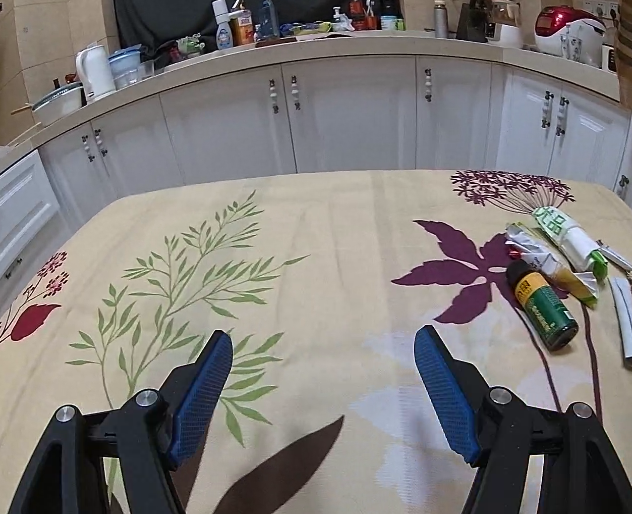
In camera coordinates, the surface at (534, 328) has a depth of 16.0 cm.
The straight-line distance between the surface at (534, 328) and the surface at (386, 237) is 14.0 cm.
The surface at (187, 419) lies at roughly 7.1 cm from the camera.
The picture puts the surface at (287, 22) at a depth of 118.8 cm.
